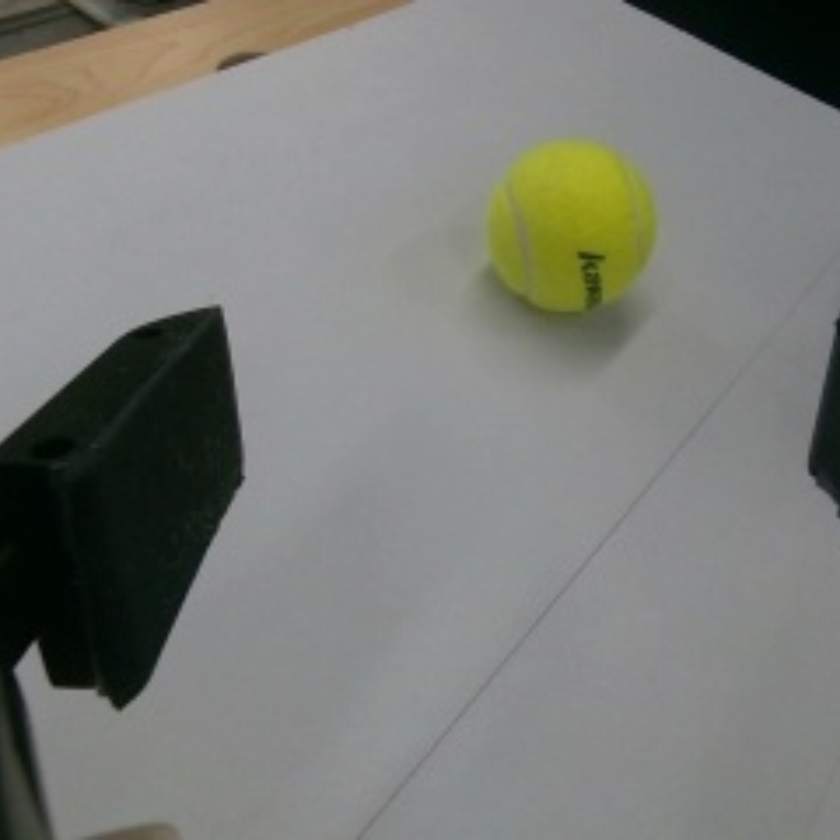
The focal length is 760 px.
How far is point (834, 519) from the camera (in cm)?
27.4
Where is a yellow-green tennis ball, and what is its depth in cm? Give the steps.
Position in the image: (568, 225)
Endpoints: (570, 141), (570, 309)
Size in the image = 309 - 141 = 168 px
True size: about 6.2 cm
Distance = focal length * true size / size in the image = 760 * 6.2 / 168 = 28.0 cm
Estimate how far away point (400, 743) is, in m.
0.199
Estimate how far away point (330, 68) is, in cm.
41.4
